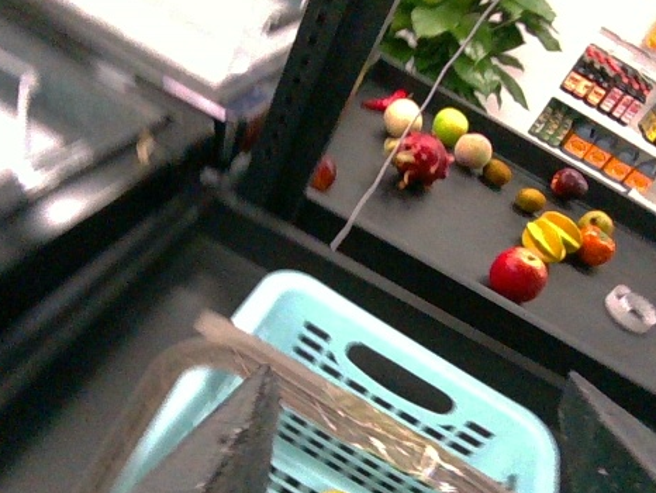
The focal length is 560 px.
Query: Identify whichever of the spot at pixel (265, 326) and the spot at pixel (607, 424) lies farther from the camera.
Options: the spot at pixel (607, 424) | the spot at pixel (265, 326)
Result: the spot at pixel (265, 326)
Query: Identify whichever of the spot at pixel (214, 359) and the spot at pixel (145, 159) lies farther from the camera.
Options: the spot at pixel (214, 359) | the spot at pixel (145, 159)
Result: the spot at pixel (145, 159)
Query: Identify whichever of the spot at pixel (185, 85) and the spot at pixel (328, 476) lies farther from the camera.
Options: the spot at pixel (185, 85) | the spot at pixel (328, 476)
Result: the spot at pixel (185, 85)
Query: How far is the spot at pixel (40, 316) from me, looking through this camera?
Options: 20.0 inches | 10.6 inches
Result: 20.0 inches
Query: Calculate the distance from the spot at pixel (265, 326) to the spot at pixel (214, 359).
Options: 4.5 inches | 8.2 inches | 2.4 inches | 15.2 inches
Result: 8.2 inches
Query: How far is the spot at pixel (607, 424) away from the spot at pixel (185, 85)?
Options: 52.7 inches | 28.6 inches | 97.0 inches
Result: 28.6 inches
